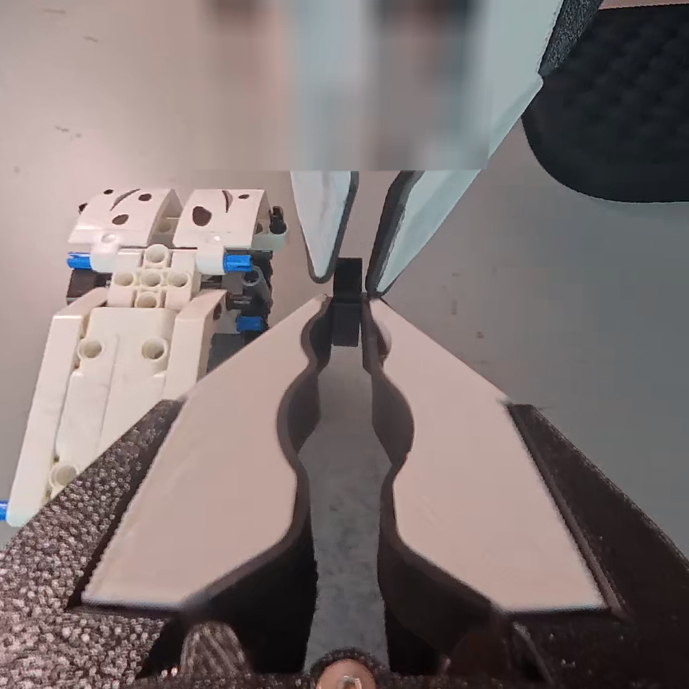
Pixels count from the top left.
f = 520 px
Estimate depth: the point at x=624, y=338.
Looks like 23.0 cm.

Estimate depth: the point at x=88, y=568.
Looks like 6.7 cm.

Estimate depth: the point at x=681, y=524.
Looks like 19.5 cm.

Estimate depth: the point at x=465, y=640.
Looks like 5.8 cm.

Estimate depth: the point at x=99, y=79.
Looks like 30.8 cm.

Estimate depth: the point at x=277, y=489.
Looks like 7.9 cm.

